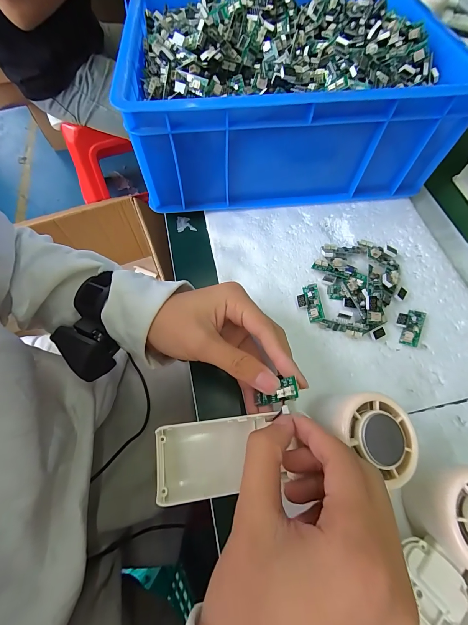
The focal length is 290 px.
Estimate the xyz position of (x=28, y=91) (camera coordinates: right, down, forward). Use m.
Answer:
(-0.539, -0.583, 0.690)

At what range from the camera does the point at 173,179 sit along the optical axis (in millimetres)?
300

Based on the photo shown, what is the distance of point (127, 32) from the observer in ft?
0.845

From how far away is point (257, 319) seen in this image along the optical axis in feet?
0.734

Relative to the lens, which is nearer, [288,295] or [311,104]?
[311,104]

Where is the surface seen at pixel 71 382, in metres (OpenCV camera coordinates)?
(-0.185, 0.076, 0.336)

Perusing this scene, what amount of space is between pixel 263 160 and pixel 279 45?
0.114m

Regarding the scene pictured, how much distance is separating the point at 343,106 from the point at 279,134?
57 millimetres

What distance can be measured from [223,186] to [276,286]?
135mm

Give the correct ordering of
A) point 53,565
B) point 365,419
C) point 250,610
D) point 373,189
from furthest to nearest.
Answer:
point 373,189
point 53,565
point 365,419
point 250,610

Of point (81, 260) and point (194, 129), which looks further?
point (81, 260)

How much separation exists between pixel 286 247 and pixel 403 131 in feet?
0.536

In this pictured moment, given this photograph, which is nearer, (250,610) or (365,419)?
(250,610)

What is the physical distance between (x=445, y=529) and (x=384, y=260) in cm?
21.4

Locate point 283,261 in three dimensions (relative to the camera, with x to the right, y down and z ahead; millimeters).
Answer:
(53, -58, 307)

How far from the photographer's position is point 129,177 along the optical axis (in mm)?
1294

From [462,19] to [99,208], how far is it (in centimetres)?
97.6

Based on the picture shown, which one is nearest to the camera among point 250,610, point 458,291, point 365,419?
point 250,610

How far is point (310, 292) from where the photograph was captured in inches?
11.23

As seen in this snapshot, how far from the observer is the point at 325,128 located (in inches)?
9.86

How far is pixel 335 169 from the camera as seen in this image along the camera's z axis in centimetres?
30.5

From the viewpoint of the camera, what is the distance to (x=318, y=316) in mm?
278

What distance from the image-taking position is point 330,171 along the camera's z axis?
30.7cm
